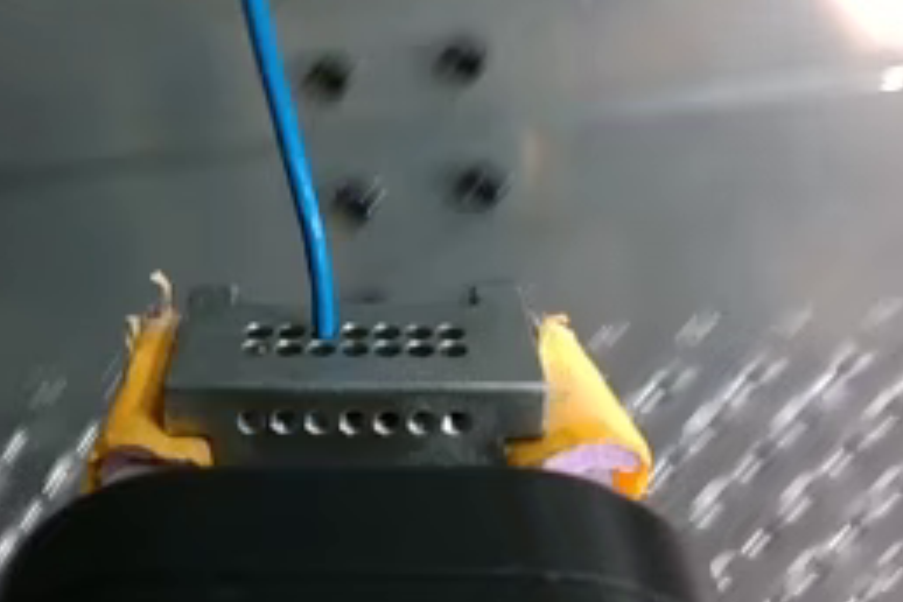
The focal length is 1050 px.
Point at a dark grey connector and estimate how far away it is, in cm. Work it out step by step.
Pixel: (358, 358)
Edges: (166, 374), (540, 374)
Size in pixels = 540 - 166 = 374 px
Physical size ≈ 4.0 cm
Depth = focal length · physical size / size in pixels = 1050 · 4.0 / 374 = 11.2 cm
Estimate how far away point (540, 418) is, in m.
0.112
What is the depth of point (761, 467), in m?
0.249
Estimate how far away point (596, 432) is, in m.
0.113
